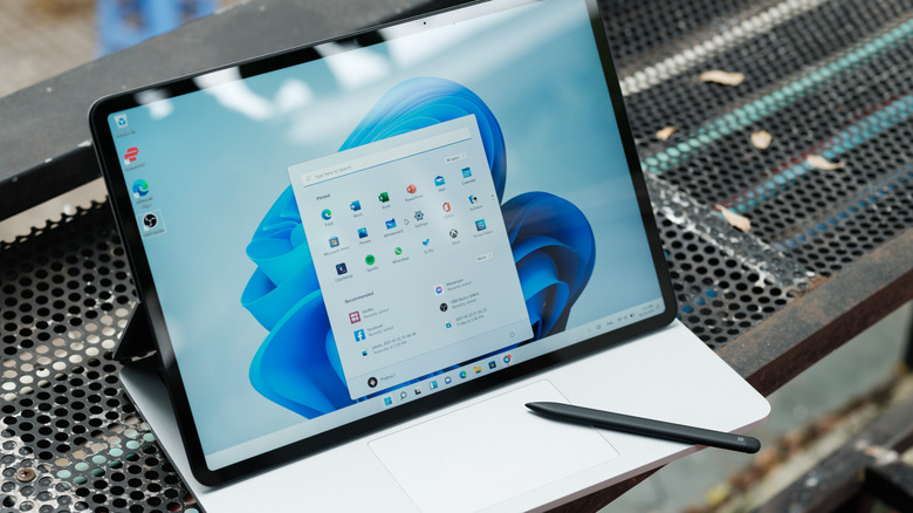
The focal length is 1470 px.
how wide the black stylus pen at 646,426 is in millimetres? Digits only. 9
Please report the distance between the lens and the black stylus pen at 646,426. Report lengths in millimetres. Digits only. 831
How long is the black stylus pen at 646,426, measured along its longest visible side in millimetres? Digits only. 133
